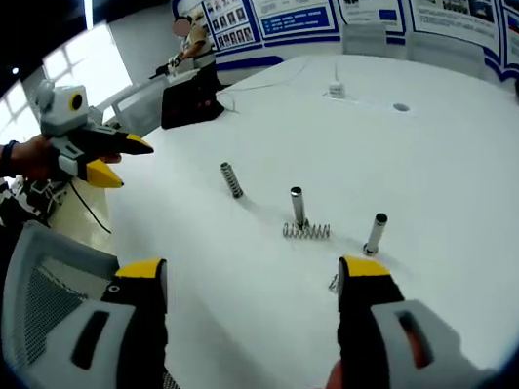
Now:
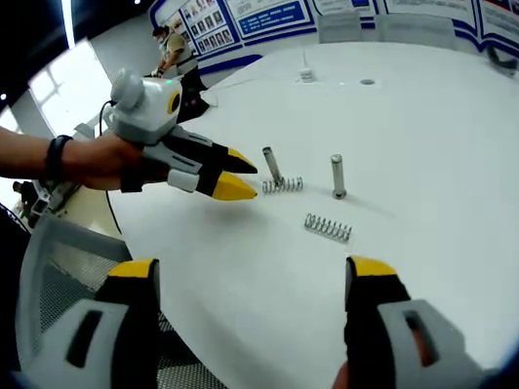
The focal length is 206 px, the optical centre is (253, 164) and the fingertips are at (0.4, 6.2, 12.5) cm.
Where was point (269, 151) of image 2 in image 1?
[299, 193]
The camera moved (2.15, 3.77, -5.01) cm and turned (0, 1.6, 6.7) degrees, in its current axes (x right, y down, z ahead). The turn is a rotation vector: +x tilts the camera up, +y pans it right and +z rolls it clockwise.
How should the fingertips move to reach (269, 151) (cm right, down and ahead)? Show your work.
Same point in image 1: (299, 193)
Lens distortion: small
Corrected for the turn = (299, 193) rotated by (0, -1.6, -6.7) degrees = (296, 188)
Parallax in y = 188 − 151 = 37 px
Pixels from centre = 188 − 164 = 24 px
Depth = (focal length × move down − pixels from centre × move ahead) / parallax = (206 × 3.77 − 24 × (-5.01)) / 37 = (776.62 − (-120.24)) / 37 = 896.86 / 37 = 24.2 cm
Right of the camera = (x − centre x) × depth / focal length = (269 − 253) × 24.2 / 206 = 1.9 cm
Down from the camera = (y − centre y) × depth / focal length = (151 − 164) × 24.2 / 206 = -1.5 cm
From the fingertips = (right, down, depth) − fingertips = (1.9, -1.5, 24.2) − (0.4, 6.2, 12.5) = (1.5, -7.7, 11.7) cm
Would the fingertips close on that exact spot? no
